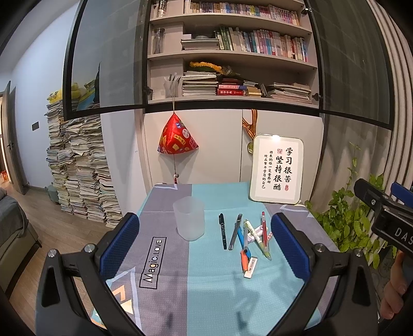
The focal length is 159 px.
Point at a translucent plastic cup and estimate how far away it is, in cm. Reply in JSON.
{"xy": [190, 218], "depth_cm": 35.3}
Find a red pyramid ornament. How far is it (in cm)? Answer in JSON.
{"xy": [177, 137], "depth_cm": 68.2}
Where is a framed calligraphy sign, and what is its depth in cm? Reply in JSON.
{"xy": [276, 168], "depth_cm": 52.8}
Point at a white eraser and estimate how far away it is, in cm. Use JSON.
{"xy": [251, 268], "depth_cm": 28.5}
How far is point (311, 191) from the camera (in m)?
0.941
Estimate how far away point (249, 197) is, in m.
0.571
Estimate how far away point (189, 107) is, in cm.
77.2
